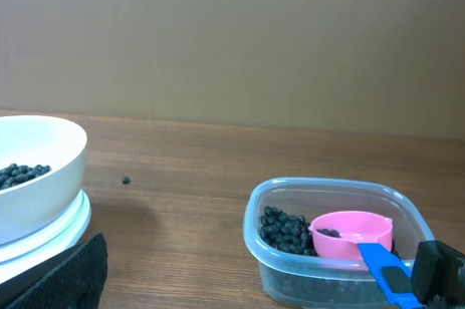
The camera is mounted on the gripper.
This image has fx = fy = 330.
How far does the TCP still need to travel forward to reach the level of the pink scoop seen at 364,227?
[a] 0.055 meters
[b] 0.188 meters
[c] 0.102 meters
[d] 0.347 meters
=> [b] 0.188 meters
What's the offset between my fingertips and the blue handle seen at 391,272, per axis of my own frame?
[a] 0.082 meters right, 0.100 meters down, 0.086 meters forward
[b] 0.082 meters right, 0.100 meters up, 0.086 meters forward
[c] 0.082 meters left, 0.100 meters down, 0.086 meters forward
[d] 0.082 meters left, 0.100 meters up, 0.086 meters forward
=> [a] 0.082 meters right, 0.100 meters down, 0.086 meters forward
Is the pink scoop seen at 364,227 on the gripper's right or left side?
[a] left
[b] right
=> [b] right
